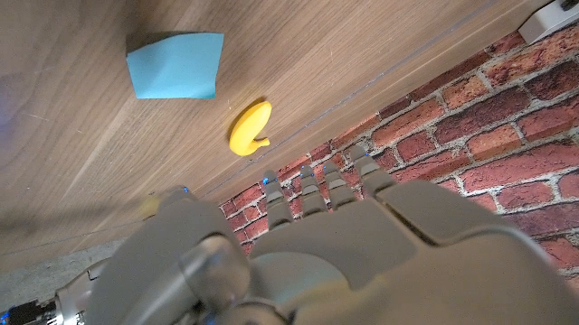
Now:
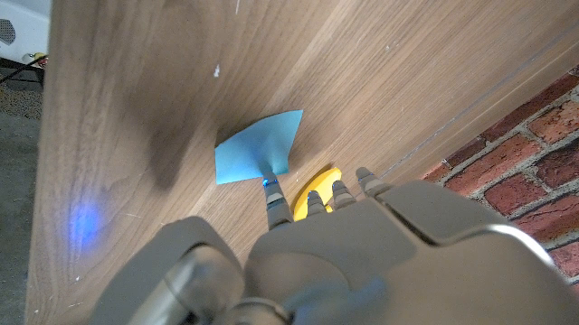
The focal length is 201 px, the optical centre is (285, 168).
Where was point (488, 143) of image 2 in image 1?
[413, 102]
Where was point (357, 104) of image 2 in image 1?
[284, 39]
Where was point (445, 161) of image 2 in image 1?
[378, 113]
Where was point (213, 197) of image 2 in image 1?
[135, 111]
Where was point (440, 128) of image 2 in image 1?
[370, 80]
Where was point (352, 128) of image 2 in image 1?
[281, 64]
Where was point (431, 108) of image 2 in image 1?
[360, 59]
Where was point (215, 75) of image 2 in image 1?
out of view
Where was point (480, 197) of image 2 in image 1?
[393, 146]
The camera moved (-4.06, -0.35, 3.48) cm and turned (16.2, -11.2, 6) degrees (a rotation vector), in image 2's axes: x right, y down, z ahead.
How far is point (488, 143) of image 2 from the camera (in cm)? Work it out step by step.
In image 1: (413, 102)
Lens distortion: small
With the camera's turn undone = (413, 102) rotated by (-16.2, 11.2, -6) degrees = (460, 140)
Shift in x = 460 - 488 = -28 px
Pixels from centre = 460 - 285 = 175 px
Depth = (focal length * move right - pixels from centre * move ahead) / shift = (201 * (-4.06) - 175 * 3.48) / (-28) = (-816.06 - 609) / (-28) = -1425.06 / (-28) = 50.9 cm
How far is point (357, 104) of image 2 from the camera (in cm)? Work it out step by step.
In image 1: (284, 39)
Lens distortion: small, but non-square pixels can throw off triangulation
Depth by eye ≈ 20.6 cm
